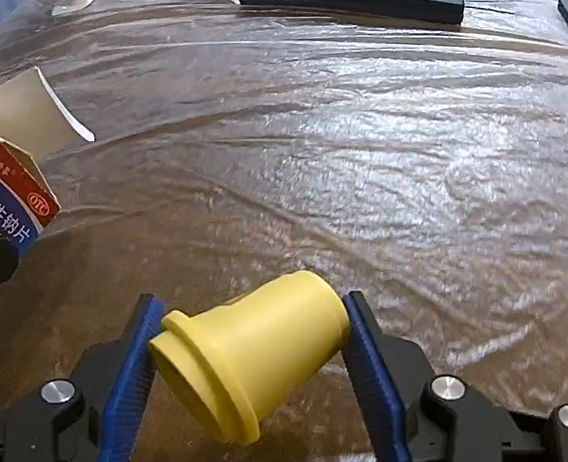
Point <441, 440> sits 7.0cm from the camera.
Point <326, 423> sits 14.5cm from the camera.
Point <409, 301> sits 16.7cm from the camera.
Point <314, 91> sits 24.0cm from the camera.
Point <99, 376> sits 8.1cm from the camera.
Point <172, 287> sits 18.2cm from the camera.
